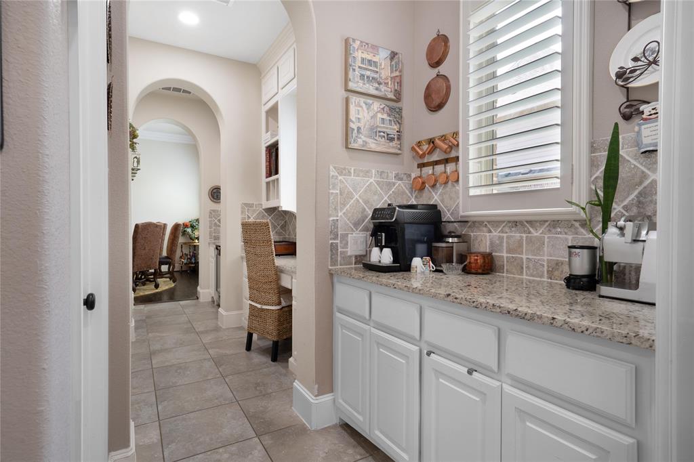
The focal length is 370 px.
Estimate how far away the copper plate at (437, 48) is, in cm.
220.6
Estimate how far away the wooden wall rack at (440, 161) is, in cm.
223.4
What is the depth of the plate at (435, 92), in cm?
221.1
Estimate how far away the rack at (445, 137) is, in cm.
223.1
